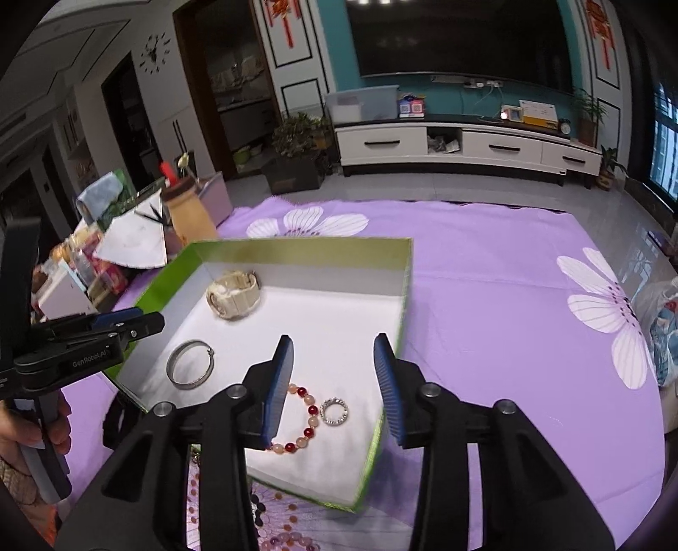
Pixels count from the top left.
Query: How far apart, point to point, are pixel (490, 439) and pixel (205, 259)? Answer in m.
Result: approximately 0.356 m
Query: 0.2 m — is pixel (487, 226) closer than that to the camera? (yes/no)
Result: no
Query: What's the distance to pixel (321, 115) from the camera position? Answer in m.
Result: approximately 1.772 m
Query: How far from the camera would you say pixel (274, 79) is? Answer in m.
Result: approximately 1.616 m
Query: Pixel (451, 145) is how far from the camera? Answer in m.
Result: approximately 1.477 m
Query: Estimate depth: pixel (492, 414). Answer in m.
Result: approximately 0.064 m
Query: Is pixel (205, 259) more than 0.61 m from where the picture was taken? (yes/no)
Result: no
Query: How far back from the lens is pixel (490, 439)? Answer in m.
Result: approximately 0.059 m
